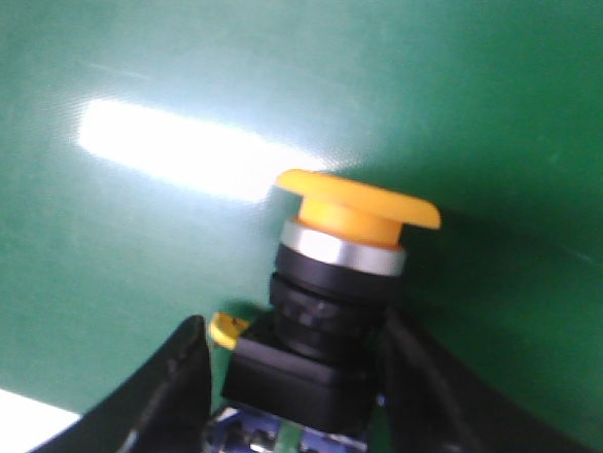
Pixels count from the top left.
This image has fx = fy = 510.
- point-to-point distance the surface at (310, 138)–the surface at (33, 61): 8.1 centimetres
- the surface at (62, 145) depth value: 14.3 centimetres
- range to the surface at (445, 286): 13.8 centimetres
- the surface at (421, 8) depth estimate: 13.3 centimetres
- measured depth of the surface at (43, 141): 14.3 centimetres
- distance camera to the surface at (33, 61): 14.2 centimetres
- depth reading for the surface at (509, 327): 13.7 centimetres
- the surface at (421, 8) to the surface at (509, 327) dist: 8.7 centimetres
